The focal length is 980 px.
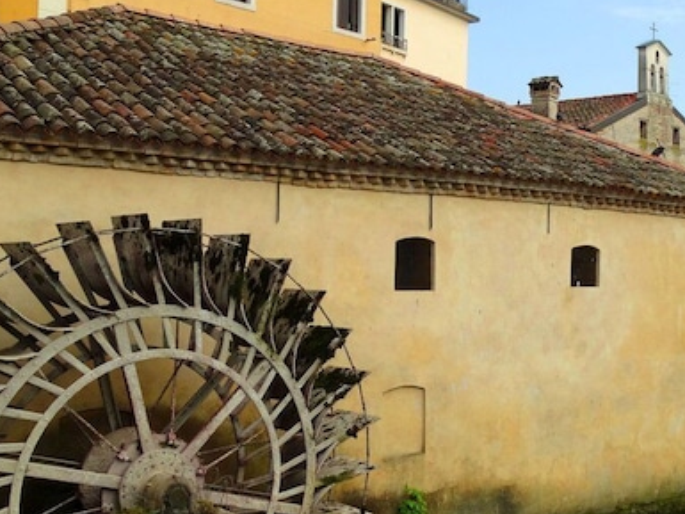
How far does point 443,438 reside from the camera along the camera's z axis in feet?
33.1

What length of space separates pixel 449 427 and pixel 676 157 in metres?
31.7

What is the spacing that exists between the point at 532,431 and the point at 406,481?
1797 mm

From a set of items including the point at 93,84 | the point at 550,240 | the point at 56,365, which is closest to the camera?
the point at 56,365

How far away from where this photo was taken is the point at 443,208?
1010cm

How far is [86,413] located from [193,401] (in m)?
0.91

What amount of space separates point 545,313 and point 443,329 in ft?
4.73

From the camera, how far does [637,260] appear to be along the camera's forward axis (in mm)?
11772

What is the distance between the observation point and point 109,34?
35.5ft

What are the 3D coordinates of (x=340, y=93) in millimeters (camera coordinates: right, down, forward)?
(-5, -1859, 11276)

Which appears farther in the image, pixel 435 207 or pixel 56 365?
pixel 435 207

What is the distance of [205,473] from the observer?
329 inches

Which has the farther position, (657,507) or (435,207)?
(657,507)

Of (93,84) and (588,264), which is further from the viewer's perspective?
(588,264)

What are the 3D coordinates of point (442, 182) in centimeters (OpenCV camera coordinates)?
(102, -76, 998)

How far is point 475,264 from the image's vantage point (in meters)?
10.3

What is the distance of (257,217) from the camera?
9.02 metres

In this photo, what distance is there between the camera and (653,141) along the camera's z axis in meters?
37.5

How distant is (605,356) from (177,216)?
5550 mm

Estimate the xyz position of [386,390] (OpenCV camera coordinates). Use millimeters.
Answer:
(447, 1319, 9732)

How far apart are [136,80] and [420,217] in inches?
118

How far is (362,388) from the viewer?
9437 mm

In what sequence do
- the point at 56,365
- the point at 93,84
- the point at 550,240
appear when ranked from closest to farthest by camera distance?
the point at 56,365 → the point at 93,84 → the point at 550,240
